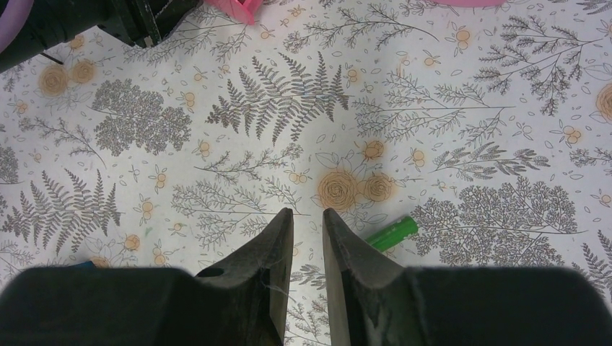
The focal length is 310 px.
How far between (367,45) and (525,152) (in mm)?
191

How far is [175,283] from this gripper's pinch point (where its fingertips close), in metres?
0.118

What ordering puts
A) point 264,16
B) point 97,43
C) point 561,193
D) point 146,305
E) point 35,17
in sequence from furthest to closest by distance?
1. point 97,43
2. point 264,16
3. point 561,193
4. point 35,17
5. point 146,305

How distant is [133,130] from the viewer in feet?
1.173

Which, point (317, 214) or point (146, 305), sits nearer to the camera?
point (146, 305)

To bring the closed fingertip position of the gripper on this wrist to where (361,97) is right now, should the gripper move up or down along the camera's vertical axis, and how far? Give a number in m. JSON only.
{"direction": "up", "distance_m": 0.101}

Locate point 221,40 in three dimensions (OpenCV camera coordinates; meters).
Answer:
(-0.098, -0.153, 0.349)

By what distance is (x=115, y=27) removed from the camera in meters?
0.267

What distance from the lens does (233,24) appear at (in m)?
0.349

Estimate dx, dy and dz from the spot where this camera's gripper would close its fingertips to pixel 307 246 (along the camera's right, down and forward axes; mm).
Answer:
(-1, 54, 175)

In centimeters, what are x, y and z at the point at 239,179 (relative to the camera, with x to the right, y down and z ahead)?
(-7.4, 0.4, 33.8)

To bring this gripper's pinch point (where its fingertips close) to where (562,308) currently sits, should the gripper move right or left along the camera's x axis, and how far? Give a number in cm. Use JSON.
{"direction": "right", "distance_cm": 2.6}

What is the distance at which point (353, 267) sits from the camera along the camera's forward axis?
7.8cm

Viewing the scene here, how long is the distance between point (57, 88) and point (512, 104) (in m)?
0.512

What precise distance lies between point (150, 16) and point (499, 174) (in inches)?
13.90

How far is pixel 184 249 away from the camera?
0.342 meters

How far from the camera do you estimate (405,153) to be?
0.316 meters

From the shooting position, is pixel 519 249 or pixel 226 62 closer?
pixel 519 249

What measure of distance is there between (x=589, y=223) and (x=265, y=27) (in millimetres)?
379

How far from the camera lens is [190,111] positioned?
0.349 metres

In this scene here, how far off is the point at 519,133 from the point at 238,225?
0.980 ft

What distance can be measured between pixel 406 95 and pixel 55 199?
419 millimetres

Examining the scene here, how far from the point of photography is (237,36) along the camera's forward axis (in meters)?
0.347

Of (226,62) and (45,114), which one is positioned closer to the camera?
(226,62)

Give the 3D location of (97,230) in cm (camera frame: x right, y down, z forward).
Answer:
(-24.3, 6.2, 35.6)

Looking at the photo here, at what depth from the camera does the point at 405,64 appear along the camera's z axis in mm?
321

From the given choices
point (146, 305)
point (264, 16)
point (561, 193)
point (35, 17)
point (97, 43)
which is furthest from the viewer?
point (97, 43)
